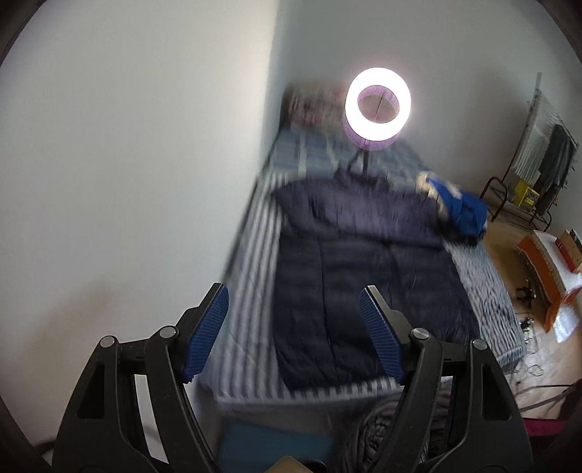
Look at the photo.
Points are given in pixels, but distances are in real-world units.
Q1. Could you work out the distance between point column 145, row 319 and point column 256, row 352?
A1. 0.264m

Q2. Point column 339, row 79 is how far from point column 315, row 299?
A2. 1.669m

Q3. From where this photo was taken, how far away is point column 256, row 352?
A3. 0.384m

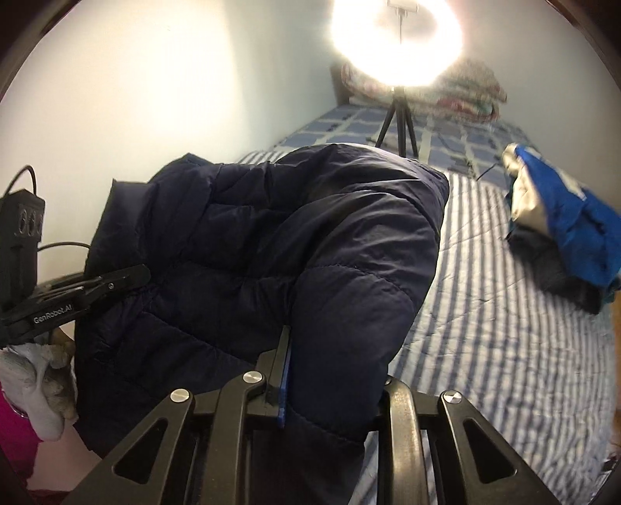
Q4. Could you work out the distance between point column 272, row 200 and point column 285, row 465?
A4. 0.183m

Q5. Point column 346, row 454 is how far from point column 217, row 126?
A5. 0.572m

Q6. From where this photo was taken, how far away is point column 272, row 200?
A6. 0.195m

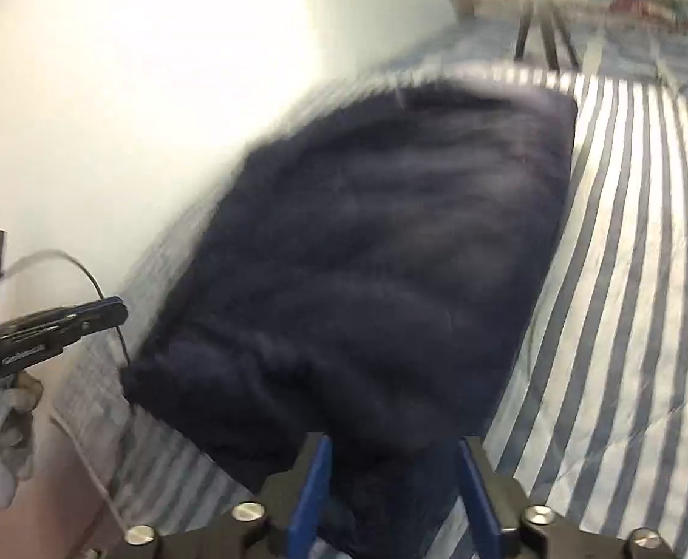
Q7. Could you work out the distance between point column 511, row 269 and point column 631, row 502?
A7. 0.145m

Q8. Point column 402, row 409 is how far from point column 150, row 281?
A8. 0.418m

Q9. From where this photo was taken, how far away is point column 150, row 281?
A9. 0.454m

